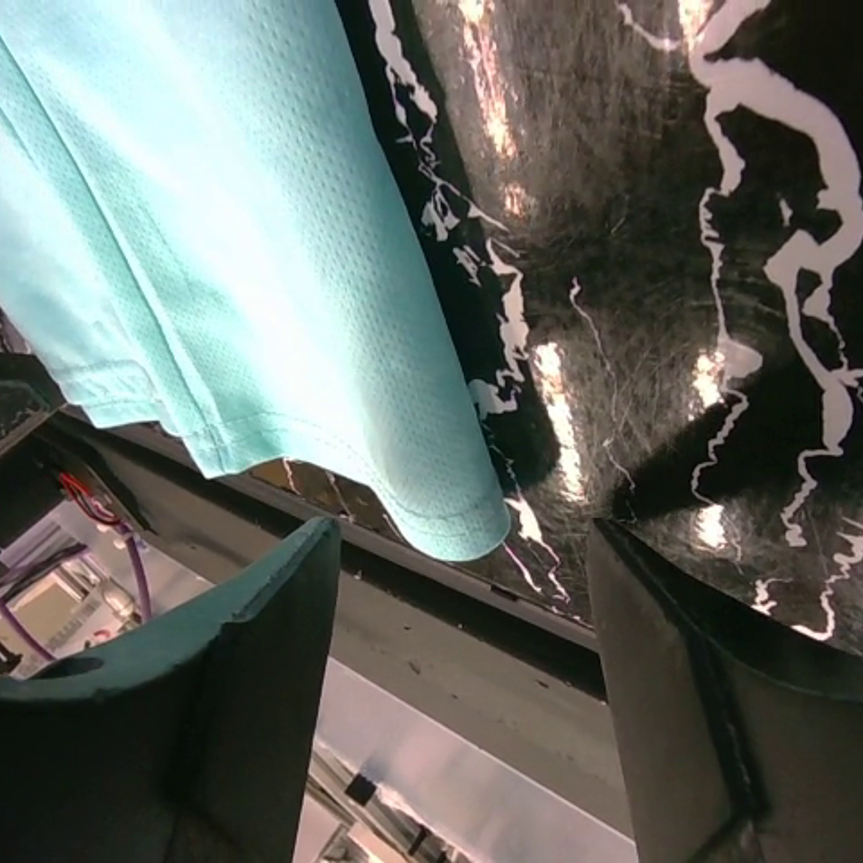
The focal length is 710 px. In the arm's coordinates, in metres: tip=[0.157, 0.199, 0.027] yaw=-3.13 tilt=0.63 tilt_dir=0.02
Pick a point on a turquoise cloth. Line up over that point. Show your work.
Turquoise cloth: pixel (160, 178)
Spot straight below the gripper: (471, 519)
Error right in the image ~ -0.090 m
Error up in the image ~ 0.045 m
Image right, in the arm's axes = (cos(yaw), sin(yaw)) = (cos(-3.13), sin(-3.13)) = (-1.000, -0.012)
Image up, in the arm's axes = (-sin(yaw), cos(yaw)) = (0.012, -1.000)
Move = error right * image right + error up * image up = -0.090 * (-1.000, -0.012) + 0.045 * (0.012, -1.000) = (0.091, -0.044) m
New position = tip + move = (0.157, 0.199) + (0.091, -0.044) = (0.248, 0.155) m
Length of the move = sqrt(0.091**2 + (-0.044)**2) = 0.101 m
Lined up before the move (within 0.02 m)? 0.101 >= 0.02, so no
